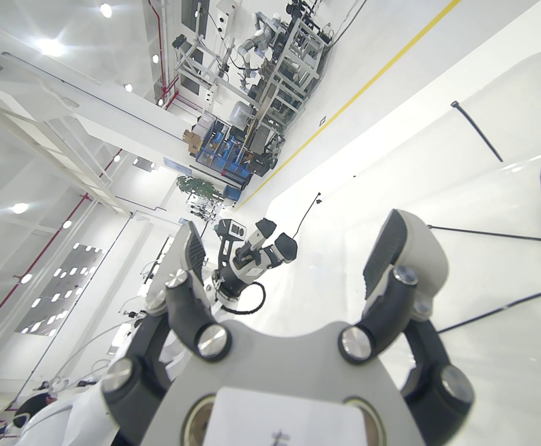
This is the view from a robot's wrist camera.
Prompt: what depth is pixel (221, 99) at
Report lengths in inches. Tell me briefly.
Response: Measured from the camera, pixel (221, 99) is 245.7 inches away.

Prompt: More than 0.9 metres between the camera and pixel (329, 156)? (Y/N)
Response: Y.

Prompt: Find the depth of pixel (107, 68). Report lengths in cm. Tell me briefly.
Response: Seen from the camera, pixel (107, 68) lies at a depth of 485.4 centimetres.

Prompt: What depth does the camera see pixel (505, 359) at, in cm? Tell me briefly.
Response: Looking through the camera, pixel (505, 359) is about 14.7 centimetres away.

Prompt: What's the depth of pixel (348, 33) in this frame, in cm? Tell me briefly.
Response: The distance between the lens and pixel (348, 33) is 308.2 centimetres.

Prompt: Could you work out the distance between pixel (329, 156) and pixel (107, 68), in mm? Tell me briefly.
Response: distance from pixel (329, 156) to pixel (107, 68) is roughly 6570 millimetres

